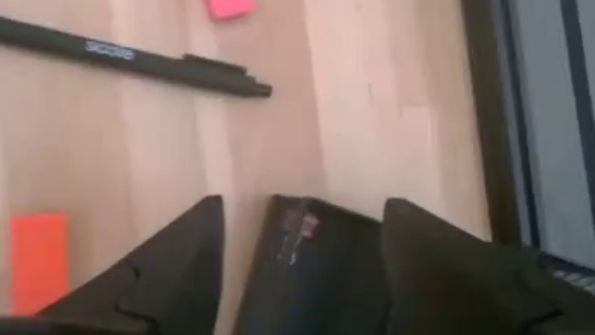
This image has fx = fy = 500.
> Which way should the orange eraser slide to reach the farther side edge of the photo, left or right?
right
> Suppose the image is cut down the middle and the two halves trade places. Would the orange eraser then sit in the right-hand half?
yes
